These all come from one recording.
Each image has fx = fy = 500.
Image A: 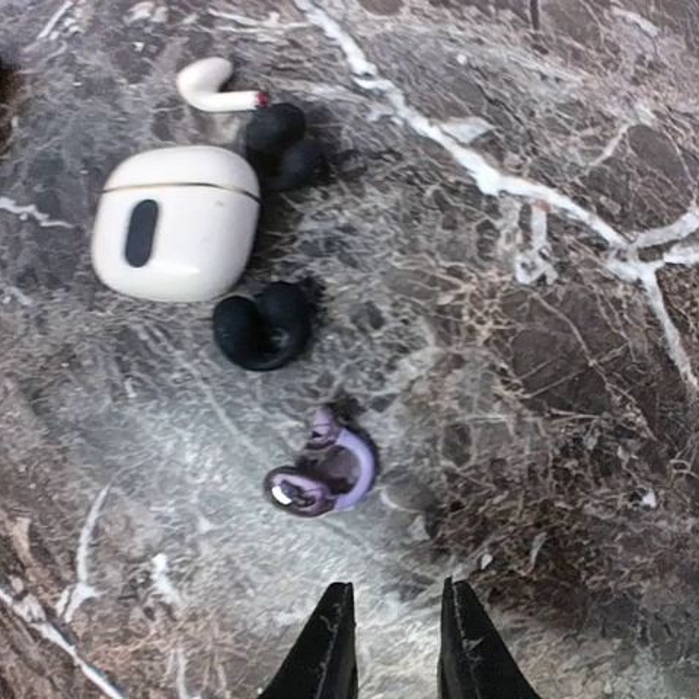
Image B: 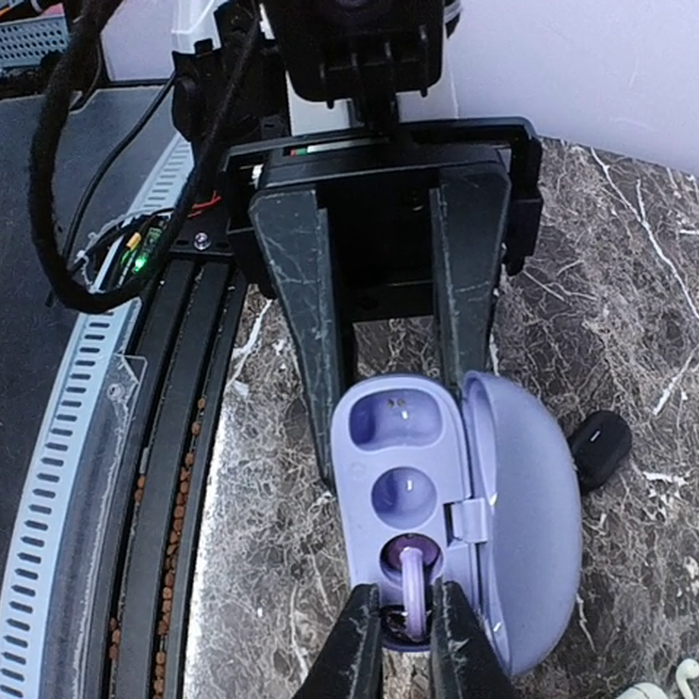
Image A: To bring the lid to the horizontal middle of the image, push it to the right.
